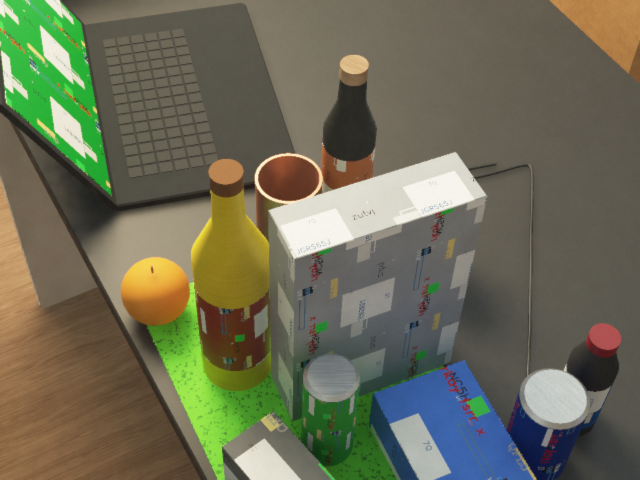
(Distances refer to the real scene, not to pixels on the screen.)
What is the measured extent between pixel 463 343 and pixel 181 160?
42.0 centimetres

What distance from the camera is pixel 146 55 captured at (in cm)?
144.3

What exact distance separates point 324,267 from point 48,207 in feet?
3.329

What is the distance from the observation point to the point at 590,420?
1.084 meters

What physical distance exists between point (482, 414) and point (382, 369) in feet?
0.386

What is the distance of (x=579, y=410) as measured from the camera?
986mm

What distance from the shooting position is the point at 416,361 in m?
1.121

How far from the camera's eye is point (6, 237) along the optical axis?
6.911ft

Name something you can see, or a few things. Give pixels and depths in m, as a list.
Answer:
- laptop (140, 97): 1.391 m
- box (373, 275): 0.962 m

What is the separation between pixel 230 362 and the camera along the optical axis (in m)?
1.084

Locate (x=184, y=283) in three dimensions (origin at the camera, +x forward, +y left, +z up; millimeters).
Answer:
(1150, 147, -47)

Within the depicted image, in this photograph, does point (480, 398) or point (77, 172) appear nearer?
point (480, 398)

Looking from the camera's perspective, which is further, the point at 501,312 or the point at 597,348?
the point at 501,312

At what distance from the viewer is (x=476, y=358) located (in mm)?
1164

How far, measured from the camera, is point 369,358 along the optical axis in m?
1.074

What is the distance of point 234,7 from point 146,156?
0.310m

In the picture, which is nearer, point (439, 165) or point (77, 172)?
point (439, 165)

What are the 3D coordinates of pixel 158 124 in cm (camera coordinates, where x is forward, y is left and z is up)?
(136.0, 20.7, 14.8)
